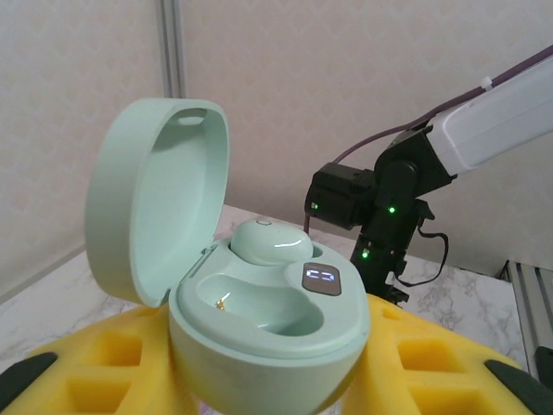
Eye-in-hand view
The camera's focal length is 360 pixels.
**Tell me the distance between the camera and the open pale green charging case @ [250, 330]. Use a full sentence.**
The camera's distance to the open pale green charging case @ [250, 330] comes out to 59 mm.

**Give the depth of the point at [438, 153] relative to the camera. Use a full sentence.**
Measured from the camera, the point at [438, 153] is 338 mm away.

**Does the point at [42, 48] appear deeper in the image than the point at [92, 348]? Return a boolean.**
True

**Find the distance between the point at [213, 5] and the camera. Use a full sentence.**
From where the picture was taken, the point at [213, 5] is about 693 mm away.

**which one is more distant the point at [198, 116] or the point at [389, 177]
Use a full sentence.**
Out of the point at [198, 116] and the point at [389, 177], the one further from the camera is the point at [389, 177].

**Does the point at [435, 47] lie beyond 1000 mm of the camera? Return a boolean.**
False

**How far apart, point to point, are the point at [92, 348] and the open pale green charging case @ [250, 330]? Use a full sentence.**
Taking depth into account, the point at [92, 348] and the open pale green charging case @ [250, 330] are 27 mm apart.

